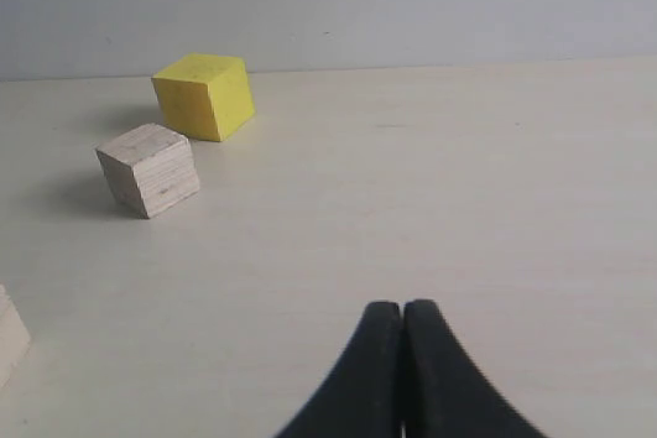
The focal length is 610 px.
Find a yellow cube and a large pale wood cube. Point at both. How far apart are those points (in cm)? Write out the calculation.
Yellow cube: at (204, 95), depth: about 54.5 cm
Large pale wood cube: at (146, 163), depth: about 45.6 cm
Offset in the image plane: about 6.4 cm
Depth offset = 54.5 - 45.6 = 8.9 cm
Total distance = sqrt(offset in the image plane^2 + depth offset^2) = sqrt(6.4^2 + 8.9^2) = 11.0 cm
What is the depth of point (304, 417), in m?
0.08
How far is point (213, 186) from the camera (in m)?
0.51
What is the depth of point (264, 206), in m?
0.48
